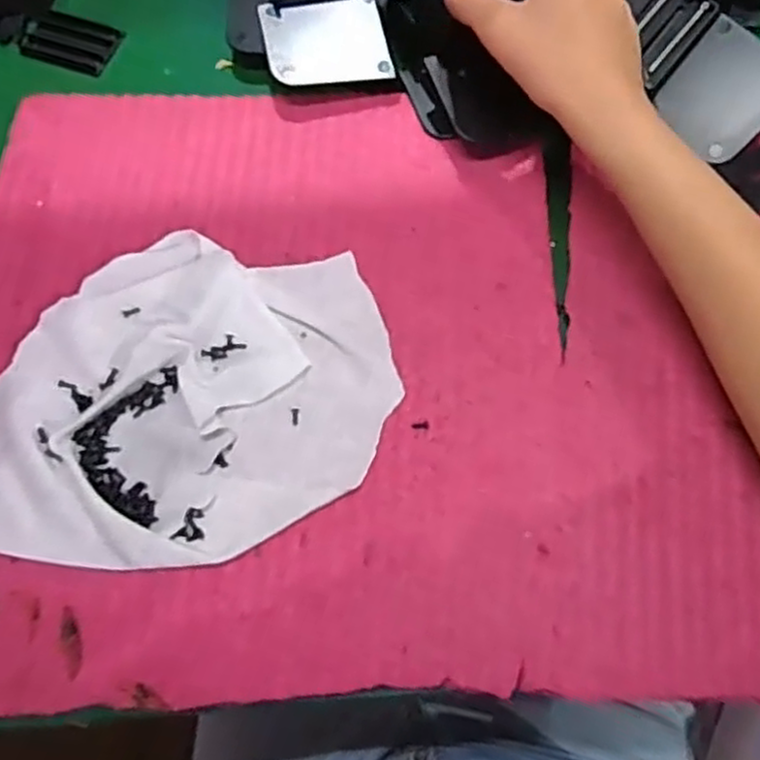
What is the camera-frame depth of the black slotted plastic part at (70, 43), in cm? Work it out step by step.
Edge pixels: (23, 27), (115, 53)
Actual size across the line of sight ≈ 6.1 cm
Apparent size = sqrt((115 - 23)^2 + (53 - 27)^2) = 96 px
Focal length ≈ 730 px
Depth = focal length * actual size / apparent size = 730 * 6.1 / 96 = 46.4 cm
